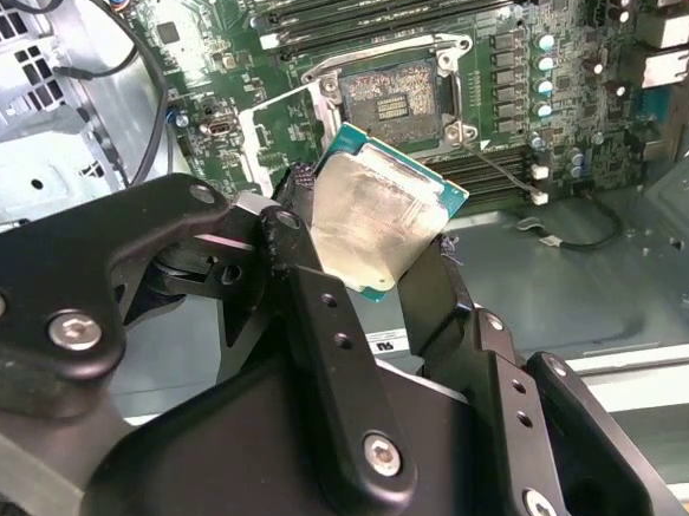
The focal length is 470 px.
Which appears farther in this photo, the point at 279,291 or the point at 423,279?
the point at 423,279

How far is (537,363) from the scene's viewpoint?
11.3cm

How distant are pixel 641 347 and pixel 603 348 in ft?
0.053

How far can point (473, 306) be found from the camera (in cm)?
12.7

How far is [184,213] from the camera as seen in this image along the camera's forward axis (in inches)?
3.71

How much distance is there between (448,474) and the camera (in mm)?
74

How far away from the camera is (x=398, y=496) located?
0.059 metres

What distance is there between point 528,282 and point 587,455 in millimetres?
201

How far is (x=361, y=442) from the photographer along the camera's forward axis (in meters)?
0.062

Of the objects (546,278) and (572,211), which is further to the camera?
(572,211)

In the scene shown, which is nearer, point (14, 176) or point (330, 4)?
point (14, 176)

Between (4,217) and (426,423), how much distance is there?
26.7 centimetres

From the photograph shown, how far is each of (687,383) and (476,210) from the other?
163 mm

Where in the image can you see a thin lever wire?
[514,180]

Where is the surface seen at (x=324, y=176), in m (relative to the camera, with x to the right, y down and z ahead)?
(-0.006, -0.024, 0.137)

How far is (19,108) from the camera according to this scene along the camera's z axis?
0.256m

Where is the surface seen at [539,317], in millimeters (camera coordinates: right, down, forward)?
(107, 32, 259)

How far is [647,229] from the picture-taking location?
27.9cm
